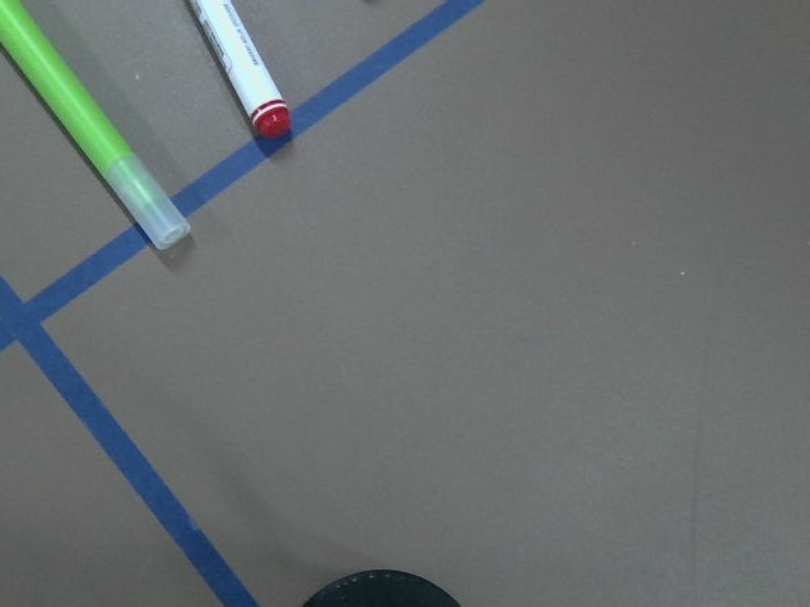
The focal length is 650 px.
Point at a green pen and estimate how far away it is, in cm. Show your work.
Location: (125, 178)
Edges: (66, 127), (97, 103)
Size in the image = sqrt((97 - 66)**2 + (127 - 103)**2) = 39 px
Actual size ~ 1.5 cm
Distance from the camera = focal length * actual size / size in the image = 650 * 1.5 / 39 = 25.0 cm
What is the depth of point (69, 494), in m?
0.243
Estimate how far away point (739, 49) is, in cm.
29.7
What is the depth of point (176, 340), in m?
0.254
